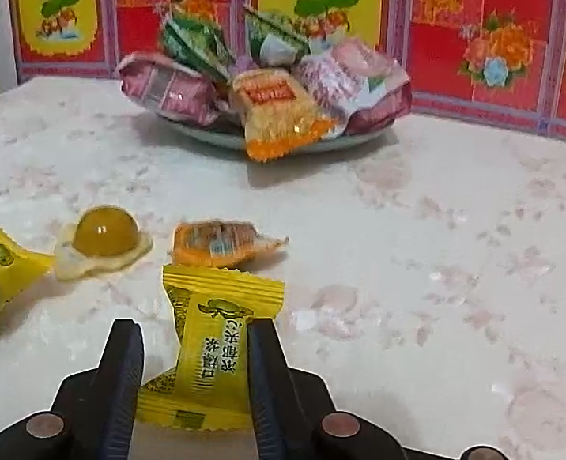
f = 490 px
Where in the image do you see a plate, and how far from the camera (in centimeters)?
(196,134), 28.8 centimetres
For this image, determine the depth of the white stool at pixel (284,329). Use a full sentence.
I'd need a view that shows the white stool, and this one doesn't.
